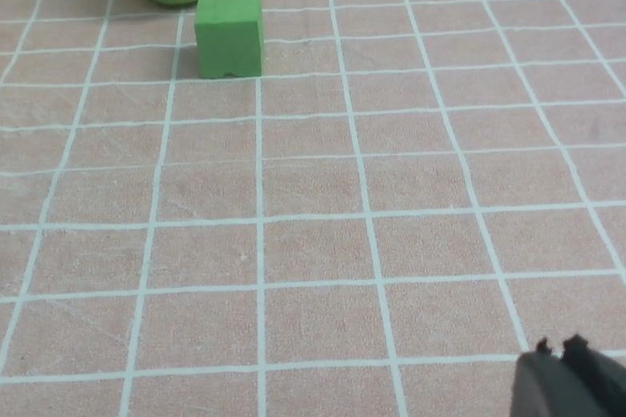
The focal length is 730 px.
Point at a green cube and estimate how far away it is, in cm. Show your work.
Position in the image: (228, 34)
Endpoints: (195, 36), (262, 33)
Apparent size = sqrt((262 - 195)^2 + (36 - 33)^2) = 67 px
True size: about 3.6 cm
Depth = focal length * true size / apparent size = 730 * 3.6 / 67 = 39.2 cm
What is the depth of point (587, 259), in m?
0.298
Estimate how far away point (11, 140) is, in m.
0.373
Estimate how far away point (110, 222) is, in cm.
32.7
